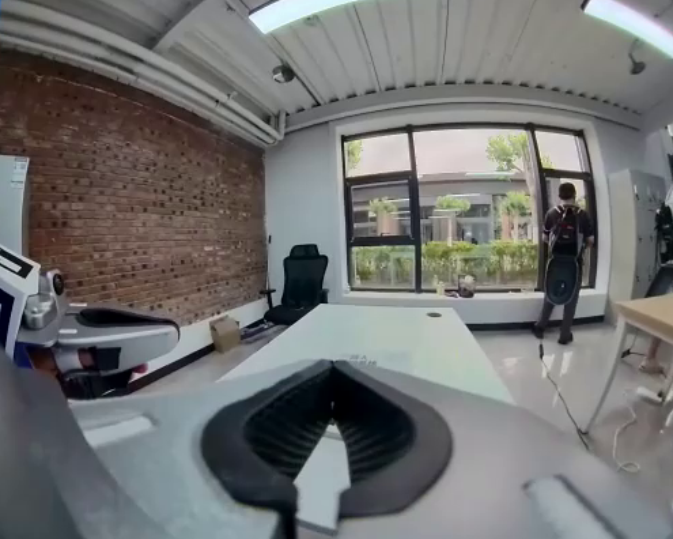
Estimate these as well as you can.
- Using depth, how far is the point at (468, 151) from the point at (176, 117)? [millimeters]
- ~3326 mm
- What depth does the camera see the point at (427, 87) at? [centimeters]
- ~178 cm
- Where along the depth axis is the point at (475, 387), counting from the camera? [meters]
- ~0.34 m
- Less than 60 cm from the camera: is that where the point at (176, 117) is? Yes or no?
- no
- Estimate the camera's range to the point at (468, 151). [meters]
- ~2.12 m
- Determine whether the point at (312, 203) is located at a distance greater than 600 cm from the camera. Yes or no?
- no
